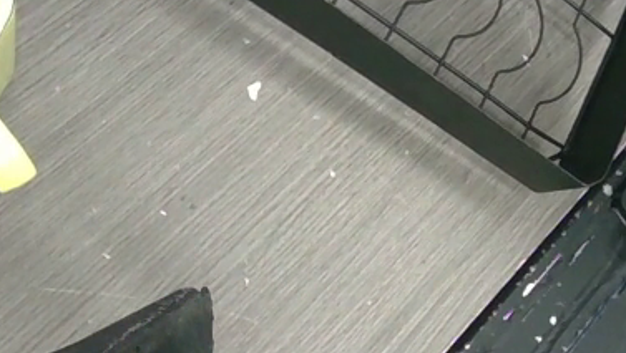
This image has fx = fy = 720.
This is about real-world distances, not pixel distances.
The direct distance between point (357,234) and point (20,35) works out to 8 inches.
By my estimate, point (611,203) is 19 inches from the camera.
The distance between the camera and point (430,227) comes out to 17 inches.
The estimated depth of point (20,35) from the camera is 15 inches.
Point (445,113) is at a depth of 15 inches.
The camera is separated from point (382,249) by 17 inches.
